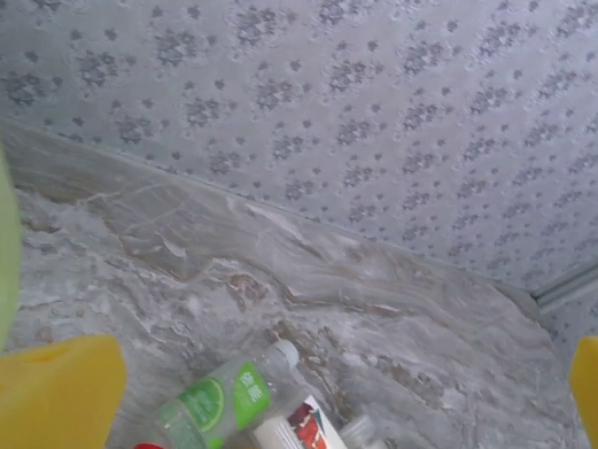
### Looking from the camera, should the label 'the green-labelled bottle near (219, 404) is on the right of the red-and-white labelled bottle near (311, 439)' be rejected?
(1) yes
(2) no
1

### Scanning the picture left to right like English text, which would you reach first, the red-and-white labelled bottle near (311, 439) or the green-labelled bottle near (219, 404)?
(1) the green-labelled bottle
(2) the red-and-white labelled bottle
1

